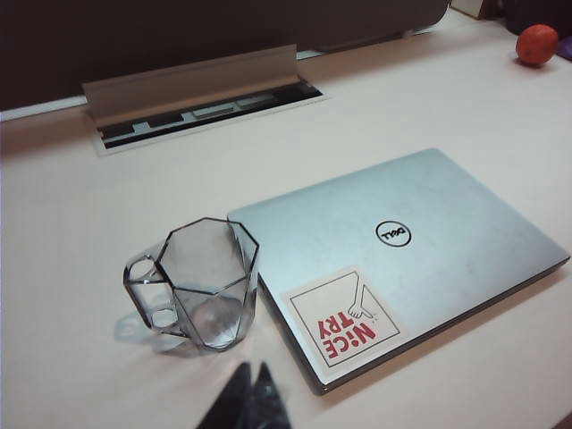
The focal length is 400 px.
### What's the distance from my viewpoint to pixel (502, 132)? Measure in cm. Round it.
66 centimeters

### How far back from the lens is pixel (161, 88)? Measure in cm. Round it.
66 centimeters

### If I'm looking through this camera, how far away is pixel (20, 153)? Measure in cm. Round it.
57 centimeters

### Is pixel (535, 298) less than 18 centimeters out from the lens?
nope

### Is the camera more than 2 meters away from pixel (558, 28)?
nope

